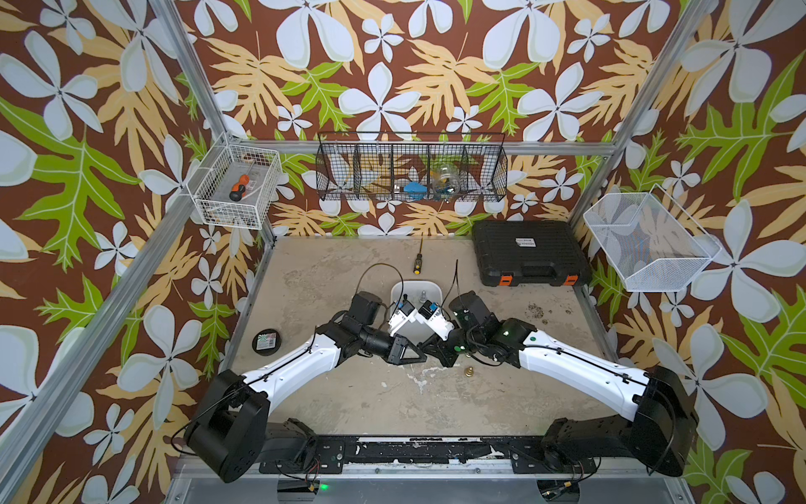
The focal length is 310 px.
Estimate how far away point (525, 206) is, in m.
1.159
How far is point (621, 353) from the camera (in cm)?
95.9
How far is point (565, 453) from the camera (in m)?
0.634
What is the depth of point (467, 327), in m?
0.635
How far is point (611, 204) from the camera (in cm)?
101.0
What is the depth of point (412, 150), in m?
0.946
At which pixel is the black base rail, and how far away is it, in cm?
(524, 454), 75.9 cm
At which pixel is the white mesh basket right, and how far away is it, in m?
(654, 246), 0.820 m
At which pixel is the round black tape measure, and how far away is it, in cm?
(266, 342), 93.0 cm
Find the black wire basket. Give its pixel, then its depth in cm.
(365, 166), 99.7 cm
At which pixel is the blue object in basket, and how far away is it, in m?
(416, 190), 0.963 m
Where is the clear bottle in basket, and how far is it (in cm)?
(448, 172), 93.5 cm
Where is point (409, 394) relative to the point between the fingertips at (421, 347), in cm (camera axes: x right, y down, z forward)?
-2.7, 14.9, 7.6
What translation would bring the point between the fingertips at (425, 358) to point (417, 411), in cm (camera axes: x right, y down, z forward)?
-1.5, 16.8, 8.7
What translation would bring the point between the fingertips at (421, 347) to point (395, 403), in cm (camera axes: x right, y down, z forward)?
-6.7, 17.0, 6.3
